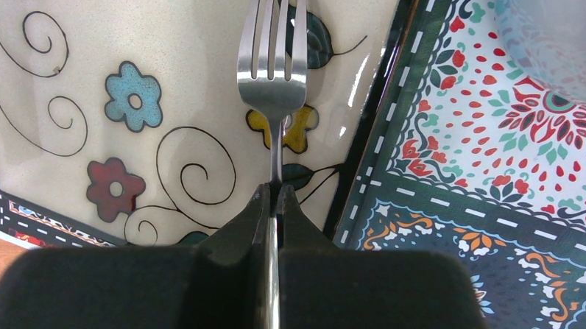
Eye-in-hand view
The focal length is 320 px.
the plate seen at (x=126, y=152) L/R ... left
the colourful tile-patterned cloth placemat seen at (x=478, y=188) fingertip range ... 9.2 cm
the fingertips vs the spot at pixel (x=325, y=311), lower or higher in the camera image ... higher
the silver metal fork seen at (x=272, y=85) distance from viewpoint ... 12.0 cm
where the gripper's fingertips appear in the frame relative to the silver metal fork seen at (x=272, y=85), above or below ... below
